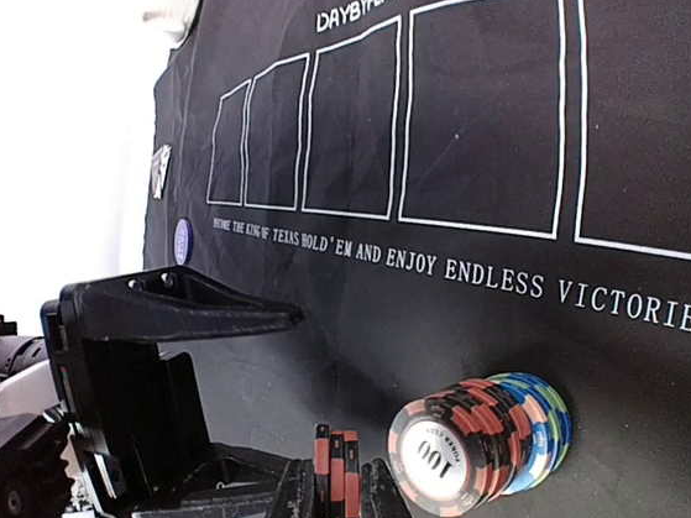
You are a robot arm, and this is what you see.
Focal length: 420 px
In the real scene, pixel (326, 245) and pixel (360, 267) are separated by 3 cm, point to point.
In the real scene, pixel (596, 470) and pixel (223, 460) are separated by 16 cm, point to point.
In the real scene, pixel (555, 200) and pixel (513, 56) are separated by 6 cm, point to point.
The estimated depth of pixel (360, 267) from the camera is 20 cm.
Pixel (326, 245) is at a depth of 22 cm.
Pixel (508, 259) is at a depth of 14 cm.
